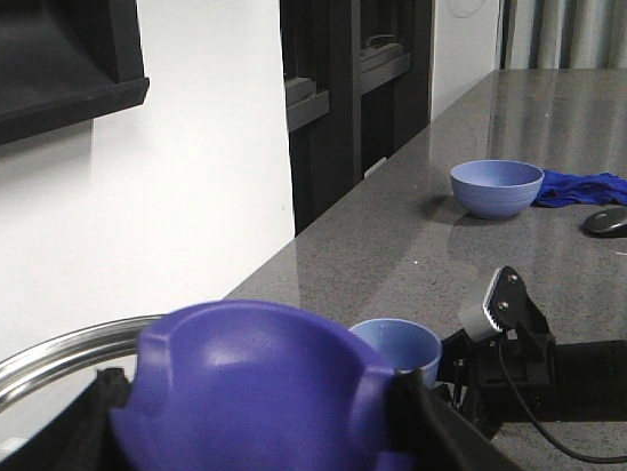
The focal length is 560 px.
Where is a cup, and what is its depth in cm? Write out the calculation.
Pixel: (398, 350)
Endpoints: (362, 321), (438, 363)
Apparent span = √((438 - 362)² + (363 - 321)²) = 87 px
Actual span ≈ 7.7 cm
Depth = focal length × actual span / apparent span = 560 × 7.7 / 87 = 49.6 cm
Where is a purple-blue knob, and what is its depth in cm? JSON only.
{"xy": [263, 423], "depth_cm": 11.4}
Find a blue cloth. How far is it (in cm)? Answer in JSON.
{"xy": [580, 186], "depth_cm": 98.7}
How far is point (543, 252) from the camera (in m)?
0.835
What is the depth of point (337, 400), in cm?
11.8
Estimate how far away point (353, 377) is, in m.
0.120
